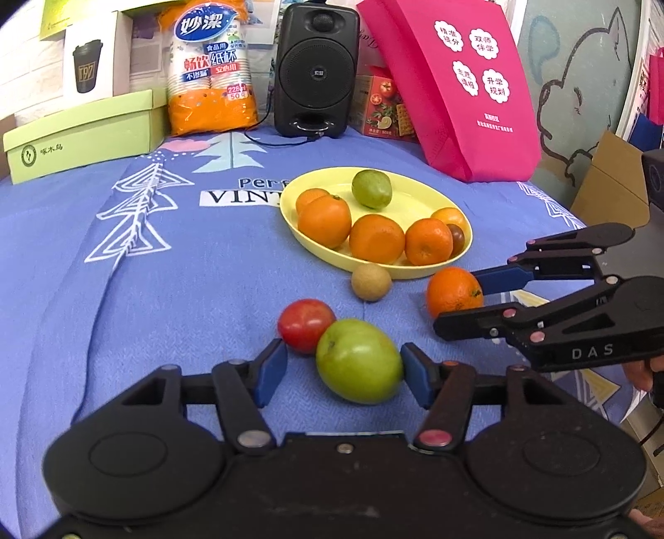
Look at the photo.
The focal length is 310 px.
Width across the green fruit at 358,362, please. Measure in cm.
4.2cm
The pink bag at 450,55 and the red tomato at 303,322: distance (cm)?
52.8cm
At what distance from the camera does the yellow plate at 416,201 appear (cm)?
34.5cm
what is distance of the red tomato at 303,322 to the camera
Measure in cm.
15.2cm
